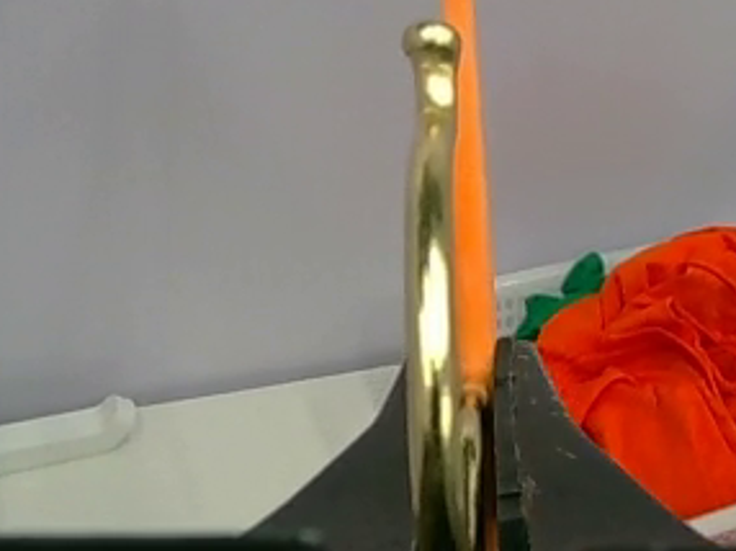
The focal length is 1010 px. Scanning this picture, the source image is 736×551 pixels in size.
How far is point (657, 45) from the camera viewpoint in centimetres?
72.4

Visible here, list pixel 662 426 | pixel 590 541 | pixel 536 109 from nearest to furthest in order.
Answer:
pixel 590 541 → pixel 662 426 → pixel 536 109

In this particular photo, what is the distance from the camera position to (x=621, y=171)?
0.780m

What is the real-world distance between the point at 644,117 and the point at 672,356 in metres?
0.224

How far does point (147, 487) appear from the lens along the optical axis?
2.326 feet

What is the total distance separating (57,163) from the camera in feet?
2.170

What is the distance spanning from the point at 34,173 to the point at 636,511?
0.628 meters

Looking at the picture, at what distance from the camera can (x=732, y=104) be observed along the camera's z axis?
0.773m

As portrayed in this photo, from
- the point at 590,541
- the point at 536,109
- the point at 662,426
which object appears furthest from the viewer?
the point at 536,109

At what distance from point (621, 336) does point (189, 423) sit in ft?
1.066

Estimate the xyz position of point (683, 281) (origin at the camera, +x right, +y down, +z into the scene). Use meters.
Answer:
(0.206, 0.004, 0.638)

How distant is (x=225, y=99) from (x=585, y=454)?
59.2 centimetres

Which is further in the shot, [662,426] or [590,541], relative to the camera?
[662,426]

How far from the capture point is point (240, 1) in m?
0.631

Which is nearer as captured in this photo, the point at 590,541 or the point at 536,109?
the point at 590,541

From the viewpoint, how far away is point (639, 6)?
70.3 centimetres

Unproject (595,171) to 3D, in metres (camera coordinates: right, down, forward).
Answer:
(0.180, -0.082, 0.773)

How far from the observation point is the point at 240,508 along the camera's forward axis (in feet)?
2.271

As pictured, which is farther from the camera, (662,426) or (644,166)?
(644,166)

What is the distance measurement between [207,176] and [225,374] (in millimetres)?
172

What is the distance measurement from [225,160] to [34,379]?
0.213 m

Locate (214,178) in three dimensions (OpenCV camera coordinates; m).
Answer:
(-0.101, -0.066, 0.695)

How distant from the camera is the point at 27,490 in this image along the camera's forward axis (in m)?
0.705
